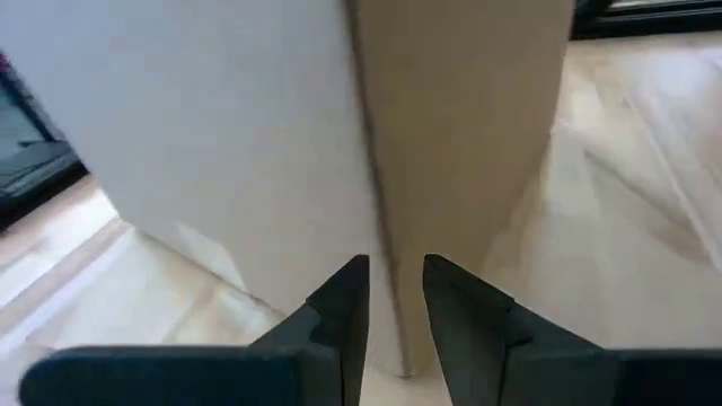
The spot at pixel (398, 81) — depth? Round it.
About 10 centimetres
i need the depth for the spot at pixel (298, 267)
Round it.
About 16 centimetres
How far does the spot at pixel (123, 237) lie from the point of view of this shot? Round it.
About 29 centimetres
Would the spot at pixel (100, 116) be more than 40 centimetres from the camera in this shot?
No
Which object has the greater depth, the spot at pixel (575, 121) or the spot at pixel (225, 21)?
The spot at pixel (575, 121)
What is the distance between the camera and the spot at pixel (45, 241)? Round it.
About 30 centimetres
How far does the spot at pixel (45, 241) sit from the spot at pixel (100, 116)? Round it.
About 20 centimetres
